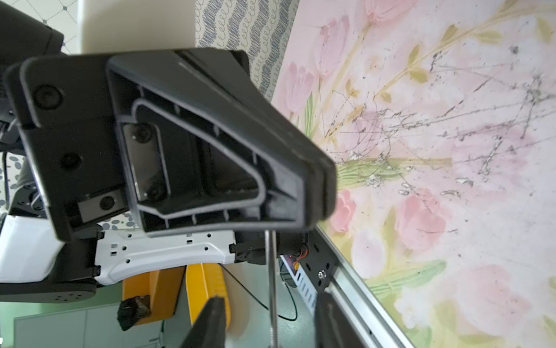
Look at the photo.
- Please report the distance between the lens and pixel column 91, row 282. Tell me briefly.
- Pixel column 91, row 282 has a depth from the camera of 383 millimeters.
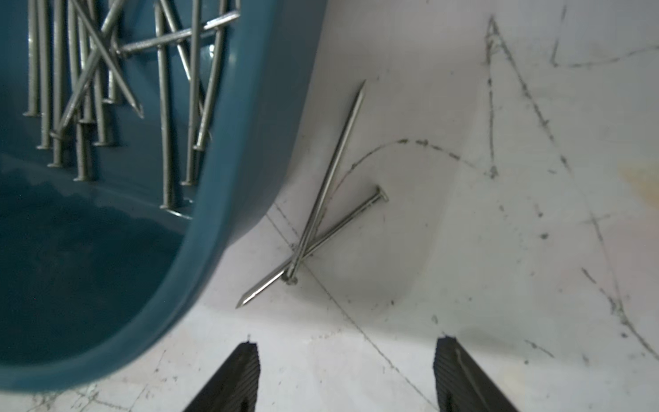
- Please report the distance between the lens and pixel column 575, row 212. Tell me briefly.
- Pixel column 575, row 212 has a depth from the camera of 97 millimeters.
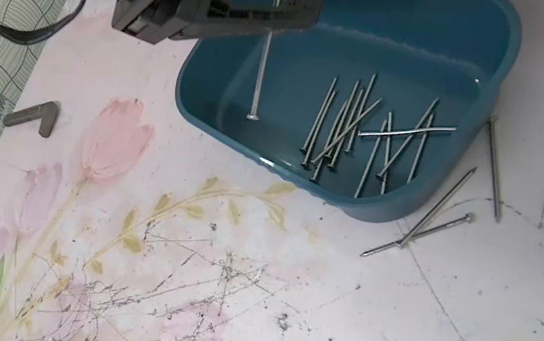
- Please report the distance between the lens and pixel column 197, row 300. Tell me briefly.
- Pixel column 197, row 300 has a depth from the camera of 409 millimeters.
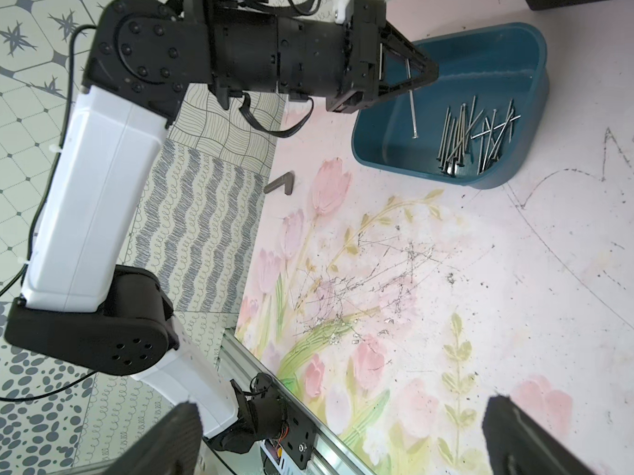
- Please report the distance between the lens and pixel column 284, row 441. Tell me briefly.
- Pixel column 284, row 441 has a depth from the camera of 557 millimeters.
